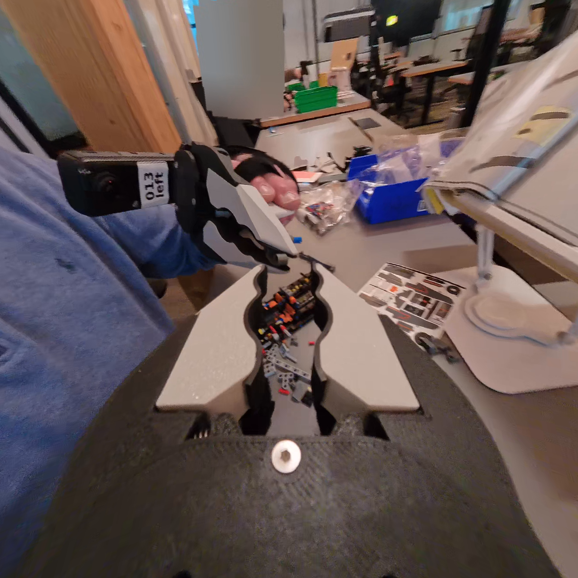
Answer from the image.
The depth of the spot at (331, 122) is 153.9 centimeters.
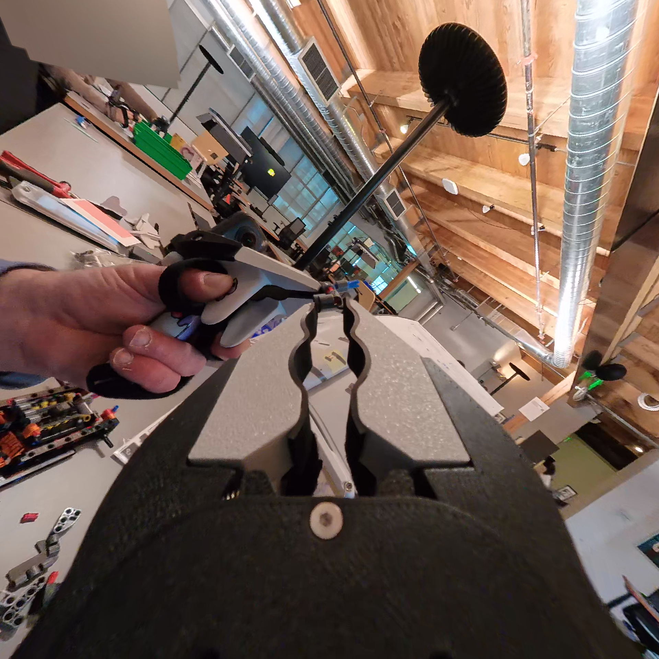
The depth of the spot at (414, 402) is 7.8 centimeters.
